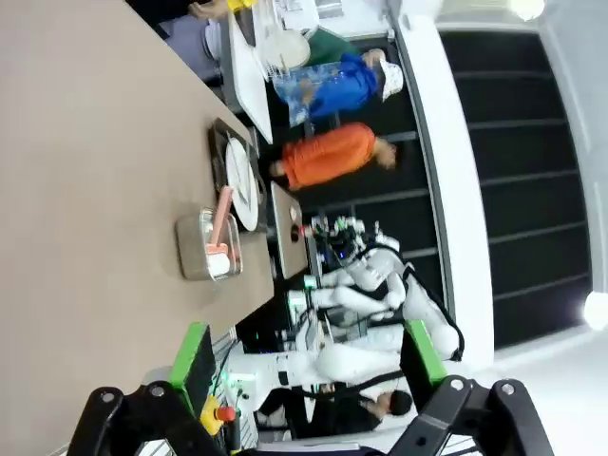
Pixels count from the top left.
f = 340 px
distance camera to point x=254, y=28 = 149.1 cm
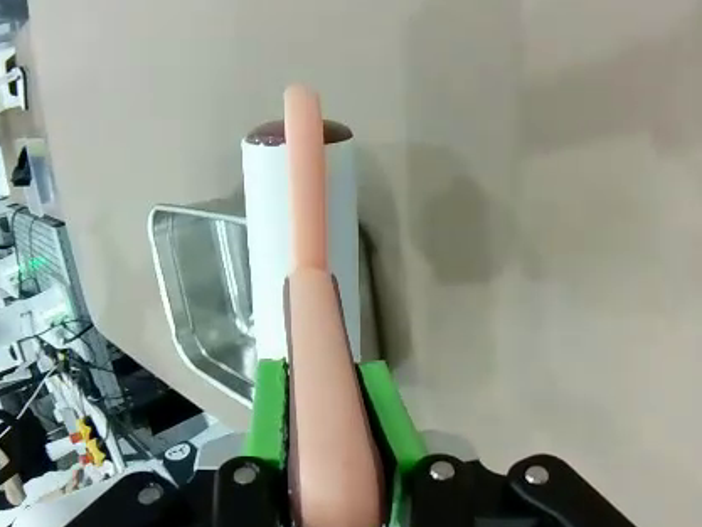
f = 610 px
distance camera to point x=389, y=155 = 29.9 cm
